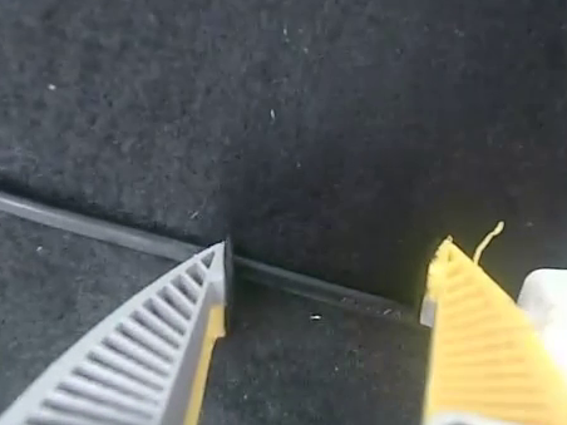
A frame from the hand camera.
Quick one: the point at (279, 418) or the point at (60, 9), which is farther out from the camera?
point at (279, 418)

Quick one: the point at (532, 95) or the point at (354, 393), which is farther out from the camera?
point at (354, 393)

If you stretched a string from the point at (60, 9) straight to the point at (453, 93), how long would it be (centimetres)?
7.7

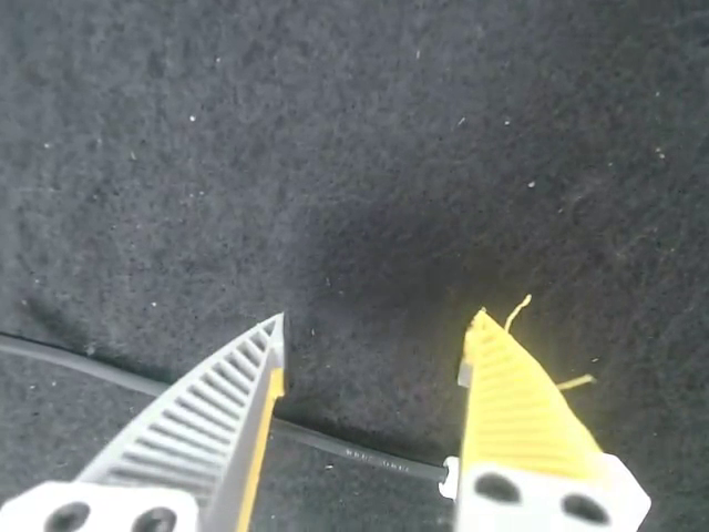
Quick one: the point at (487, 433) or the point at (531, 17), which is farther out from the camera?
point at (531, 17)

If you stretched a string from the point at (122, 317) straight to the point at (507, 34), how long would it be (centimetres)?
11.8

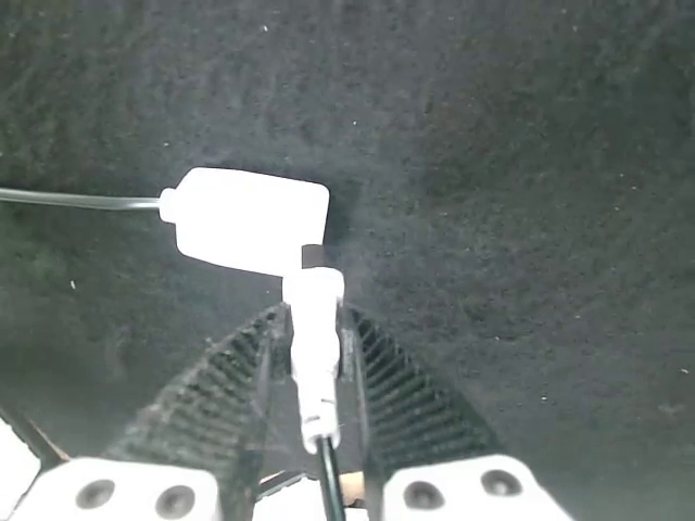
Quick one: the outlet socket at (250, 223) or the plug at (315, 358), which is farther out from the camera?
outlet socket

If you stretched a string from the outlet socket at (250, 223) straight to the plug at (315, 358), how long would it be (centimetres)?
6.3

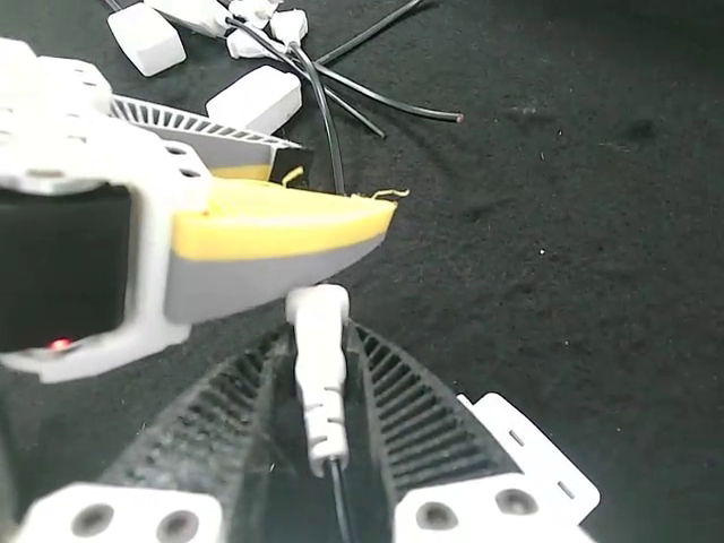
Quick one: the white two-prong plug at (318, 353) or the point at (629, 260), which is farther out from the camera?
point at (629, 260)

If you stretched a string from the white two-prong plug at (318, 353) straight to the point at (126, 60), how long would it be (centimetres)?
31.7

